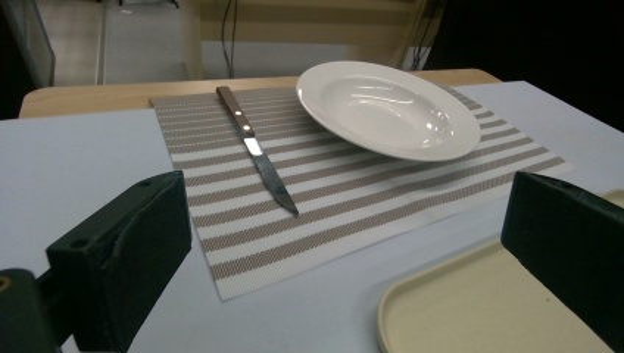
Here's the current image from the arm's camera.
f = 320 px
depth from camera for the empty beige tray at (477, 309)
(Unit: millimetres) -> 221 mm
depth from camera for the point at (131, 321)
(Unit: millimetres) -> 64 mm
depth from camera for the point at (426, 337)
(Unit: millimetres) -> 200 mm
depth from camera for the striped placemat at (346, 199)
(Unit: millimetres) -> 285 mm
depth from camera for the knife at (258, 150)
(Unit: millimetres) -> 310 mm
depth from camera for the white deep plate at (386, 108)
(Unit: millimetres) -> 415 mm
